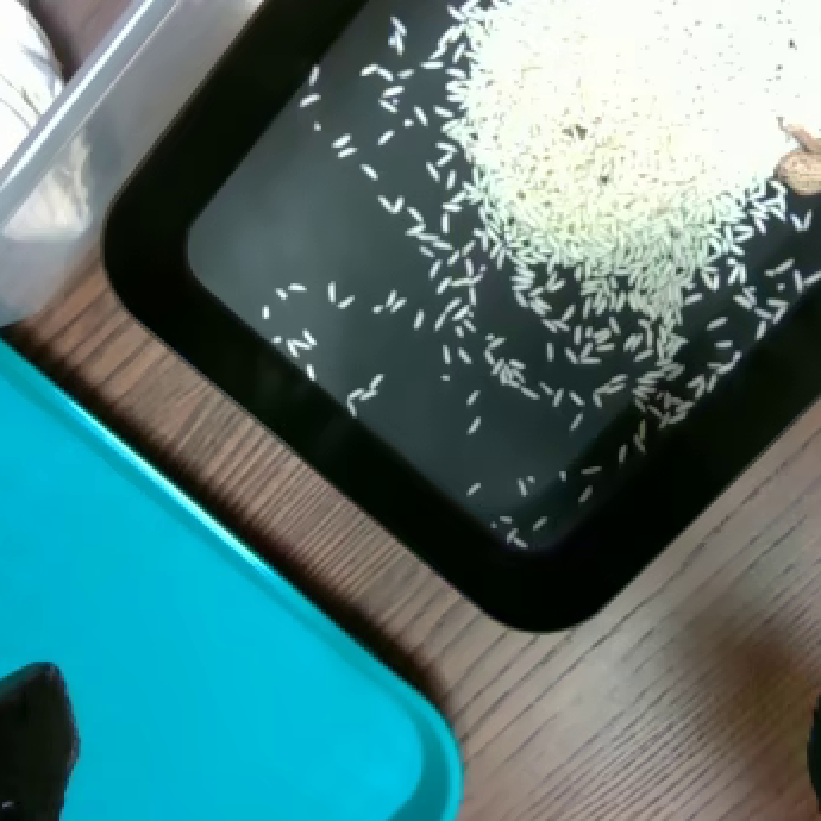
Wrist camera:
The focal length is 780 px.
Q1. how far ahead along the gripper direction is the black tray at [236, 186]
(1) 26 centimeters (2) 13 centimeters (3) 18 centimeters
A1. 3

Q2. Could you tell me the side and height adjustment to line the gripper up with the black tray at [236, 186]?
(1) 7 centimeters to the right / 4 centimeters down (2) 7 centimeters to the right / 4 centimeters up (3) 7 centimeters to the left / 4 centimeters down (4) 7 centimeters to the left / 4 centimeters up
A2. 4

